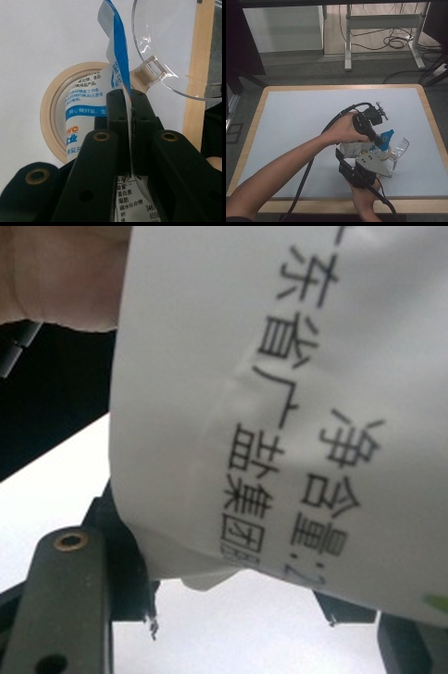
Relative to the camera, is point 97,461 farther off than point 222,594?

Yes

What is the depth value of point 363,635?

220 mm

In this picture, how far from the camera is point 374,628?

223 mm

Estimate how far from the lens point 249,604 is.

247 mm

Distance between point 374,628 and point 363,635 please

8 mm

